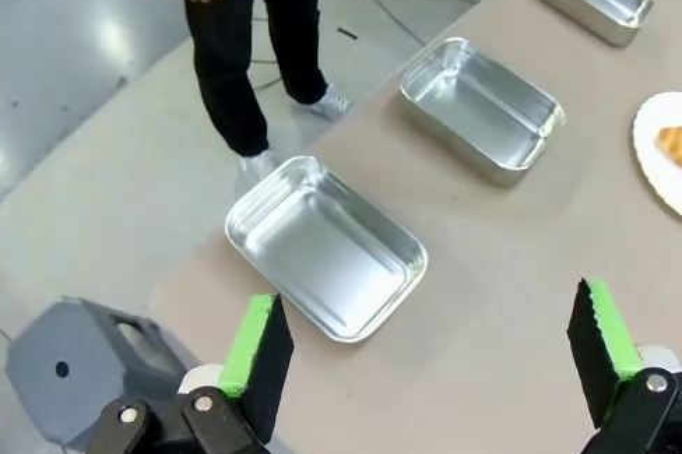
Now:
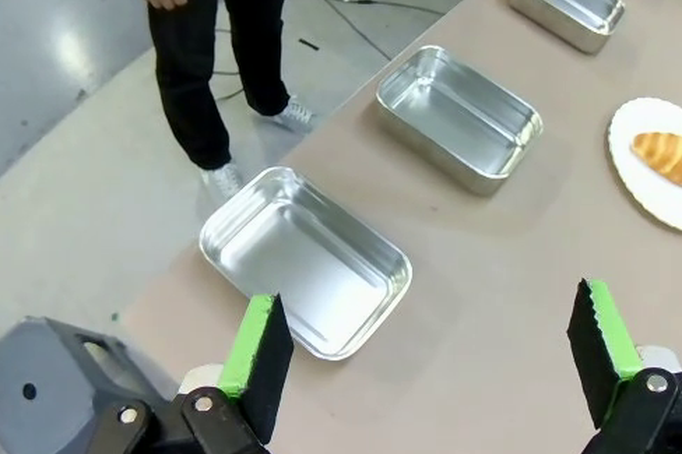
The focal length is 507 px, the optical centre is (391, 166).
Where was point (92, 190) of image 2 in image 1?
[132, 175]
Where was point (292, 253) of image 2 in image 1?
[315, 239]
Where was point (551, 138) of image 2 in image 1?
[573, 131]
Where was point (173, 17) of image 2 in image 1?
[210, 9]
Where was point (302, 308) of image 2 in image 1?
[322, 292]
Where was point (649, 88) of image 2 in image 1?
[676, 82]
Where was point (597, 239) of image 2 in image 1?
[617, 233]
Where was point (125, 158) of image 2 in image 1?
[164, 144]
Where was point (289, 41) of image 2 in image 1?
[328, 30]
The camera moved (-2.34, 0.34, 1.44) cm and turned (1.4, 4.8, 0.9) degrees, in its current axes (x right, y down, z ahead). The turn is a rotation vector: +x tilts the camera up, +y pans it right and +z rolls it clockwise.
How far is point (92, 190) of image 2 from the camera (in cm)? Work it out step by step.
Same point in image 1: (132, 175)
Lens distortion: too large to triangulate
Estimated depth ~ 146.3 cm
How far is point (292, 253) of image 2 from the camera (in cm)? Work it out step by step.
Same point in image 1: (315, 239)
Lens distortion: small
With the camera's turn undone = (315, 239) rotated by (-1.4, -4.8, -0.9) degrees = (272, 255)
Shift in x = 272 - 292 = -20 px
Pixels from centre = 272 - 391 = -119 px
Depth = (focal length * move right - pixels from centre * move ahead) / shift = (507 * (-2.34) - (-119) * 1.44) / (-20) = (-1186.38 - (-171.36)) / (-20) = -1015.02 / (-20) = 50.8 cm
